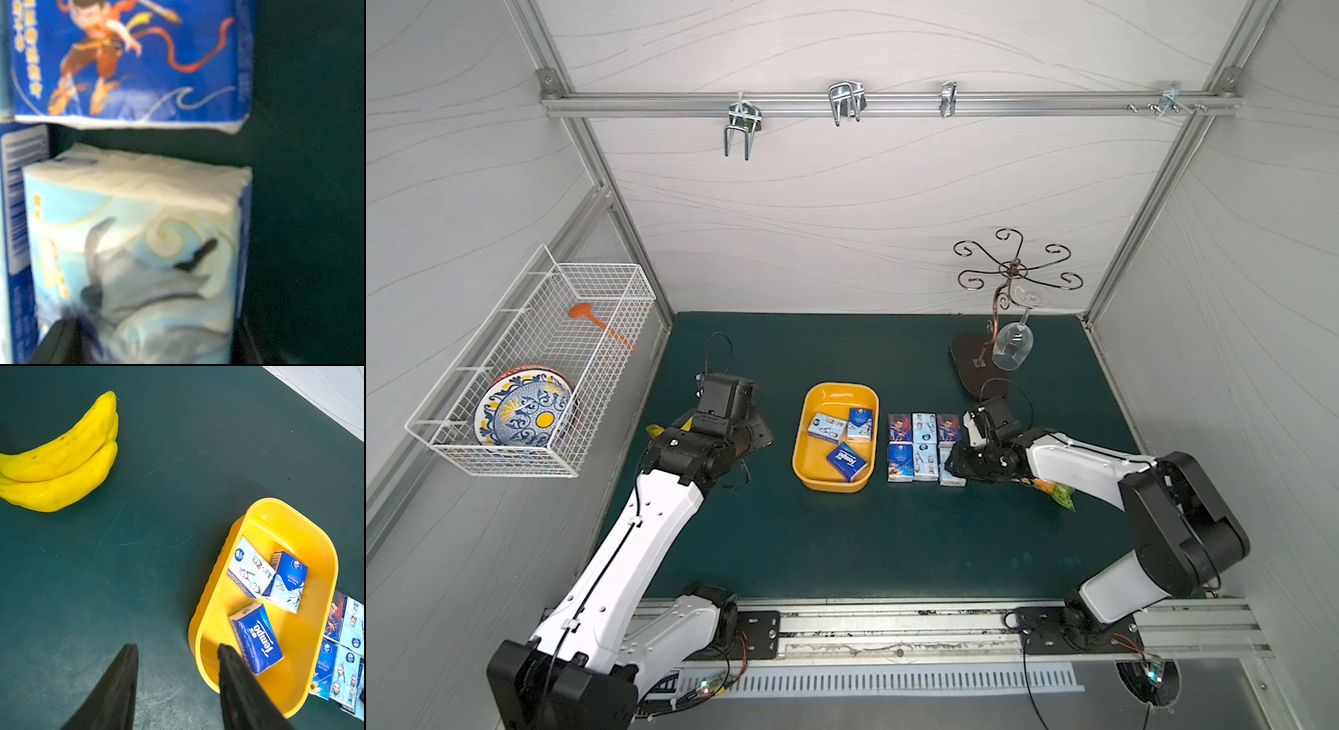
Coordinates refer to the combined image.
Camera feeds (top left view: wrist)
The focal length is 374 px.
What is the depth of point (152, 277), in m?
0.079
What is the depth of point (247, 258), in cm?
9.8
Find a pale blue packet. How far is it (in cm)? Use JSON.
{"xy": [143, 245], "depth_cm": 7.9}
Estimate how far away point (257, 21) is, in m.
0.090
